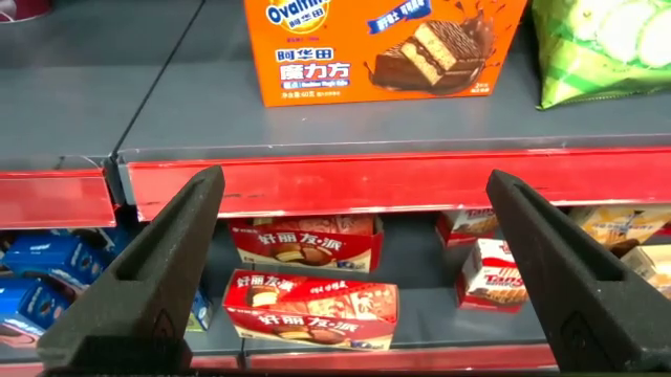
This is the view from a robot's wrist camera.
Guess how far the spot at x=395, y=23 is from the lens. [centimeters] 22.2 centimeters
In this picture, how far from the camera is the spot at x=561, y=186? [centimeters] 23.3 centimeters
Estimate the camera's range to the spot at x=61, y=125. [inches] 9.9 inches
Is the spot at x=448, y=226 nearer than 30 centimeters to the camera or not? No
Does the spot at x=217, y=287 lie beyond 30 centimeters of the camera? Yes
